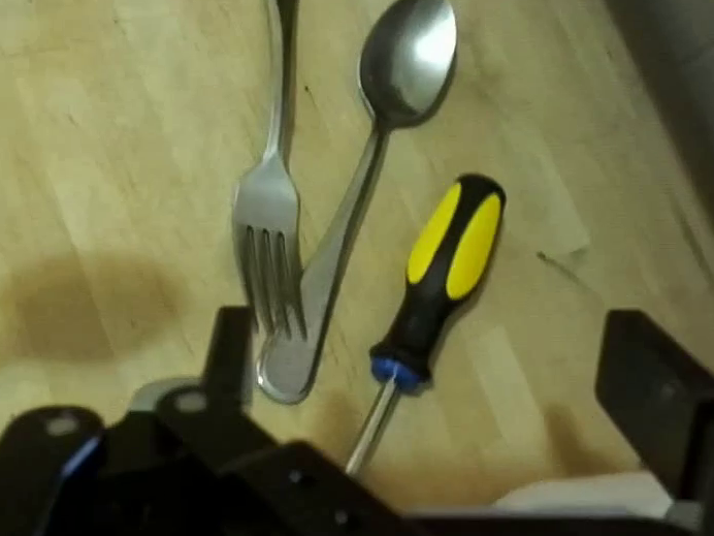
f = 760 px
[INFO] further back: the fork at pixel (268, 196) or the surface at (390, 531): the fork at pixel (268, 196)
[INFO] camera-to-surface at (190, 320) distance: 10.6 inches
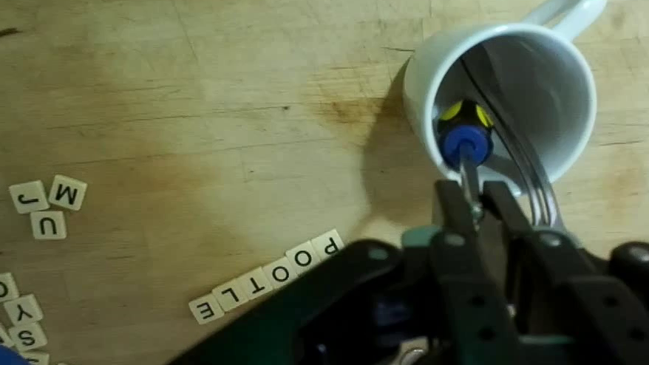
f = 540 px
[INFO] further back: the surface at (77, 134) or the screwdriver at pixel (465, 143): the surface at (77, 134)
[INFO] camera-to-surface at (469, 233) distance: 5.2 inches
